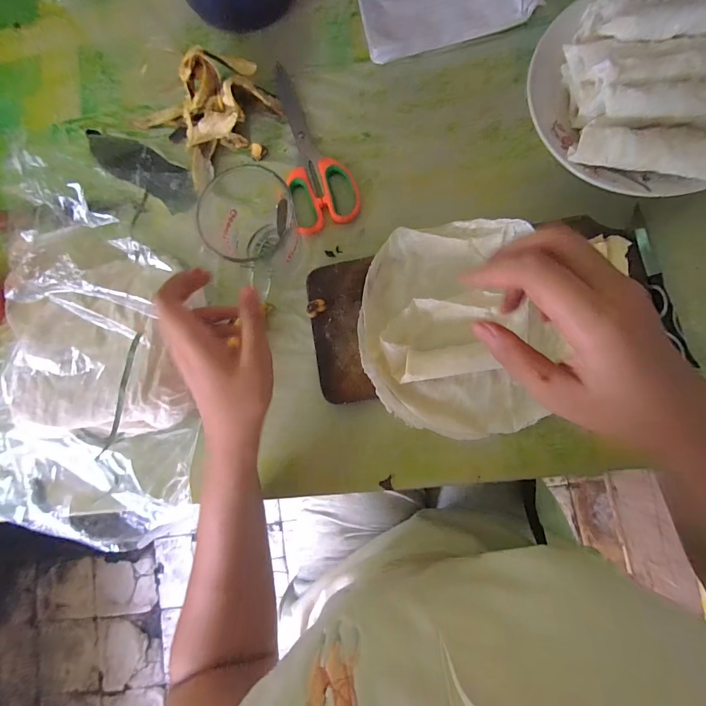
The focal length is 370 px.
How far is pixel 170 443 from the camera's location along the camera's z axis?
1.165ft

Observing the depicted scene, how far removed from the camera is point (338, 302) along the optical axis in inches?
13.96

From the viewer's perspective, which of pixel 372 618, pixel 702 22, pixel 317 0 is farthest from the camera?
pixel 317 0

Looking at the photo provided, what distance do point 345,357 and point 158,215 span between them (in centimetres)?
26.3

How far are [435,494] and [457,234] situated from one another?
1.148 ft

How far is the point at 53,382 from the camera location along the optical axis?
0.34 metres

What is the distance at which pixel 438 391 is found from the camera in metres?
0.33

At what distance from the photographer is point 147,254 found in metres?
0.31

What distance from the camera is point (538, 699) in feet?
0.55

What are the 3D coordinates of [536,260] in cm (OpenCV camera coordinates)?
(9.0, -4.5, 17.9)

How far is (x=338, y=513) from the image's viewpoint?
1.549 ft

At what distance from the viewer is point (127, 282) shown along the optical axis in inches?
16.03

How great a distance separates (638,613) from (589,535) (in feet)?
3.20

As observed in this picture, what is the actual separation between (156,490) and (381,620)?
0.24 meters

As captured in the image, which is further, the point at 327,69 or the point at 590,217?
the point at 327,69

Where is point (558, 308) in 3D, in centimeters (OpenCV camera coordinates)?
(9.6, -2.1, 17.2)

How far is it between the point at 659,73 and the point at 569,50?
0.250 ft

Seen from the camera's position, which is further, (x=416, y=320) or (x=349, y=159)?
(x=349, y=159)

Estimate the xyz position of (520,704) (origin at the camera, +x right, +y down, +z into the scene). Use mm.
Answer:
(77, 162, 169)

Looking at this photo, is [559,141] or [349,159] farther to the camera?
[349,159]

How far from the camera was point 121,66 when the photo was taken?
0.45m

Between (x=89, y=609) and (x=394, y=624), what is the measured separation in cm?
145.1

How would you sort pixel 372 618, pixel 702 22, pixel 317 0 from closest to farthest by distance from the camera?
pixel 372 618, pixel 702 22, pixel 317 0
